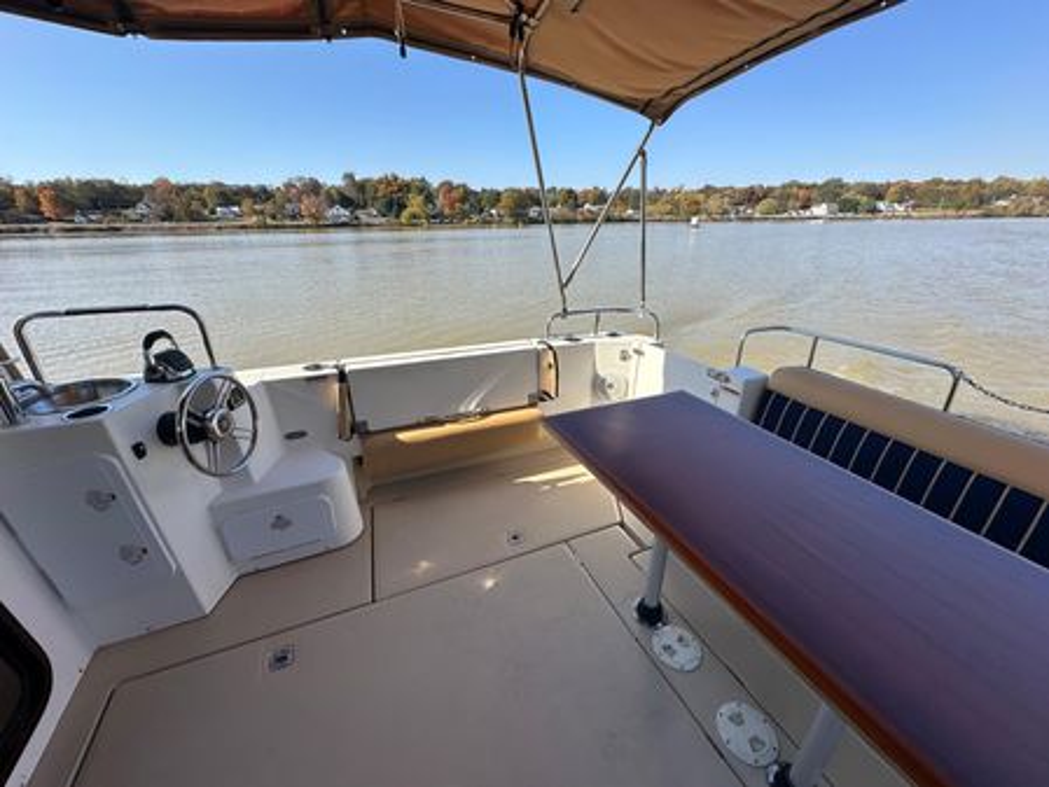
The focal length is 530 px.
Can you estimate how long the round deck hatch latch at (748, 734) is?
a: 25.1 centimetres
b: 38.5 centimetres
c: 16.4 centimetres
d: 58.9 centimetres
c: 16.4 centimetres
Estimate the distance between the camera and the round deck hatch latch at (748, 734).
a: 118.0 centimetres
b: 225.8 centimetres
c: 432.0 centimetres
a: 118.0 centimetres
